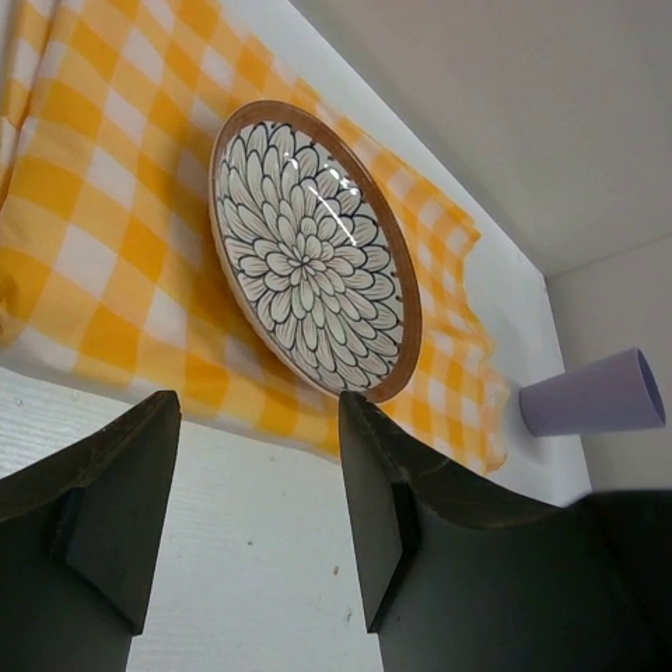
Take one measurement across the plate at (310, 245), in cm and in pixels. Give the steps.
True size ≈ 19.9 cm
Edges: (240, 108), (385, 398)
Size in pixels = √((385 − 240)² + (398 − 108)²) = 324 px
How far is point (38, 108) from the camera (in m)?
0.249
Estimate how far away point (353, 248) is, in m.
0.420
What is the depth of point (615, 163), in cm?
69.5
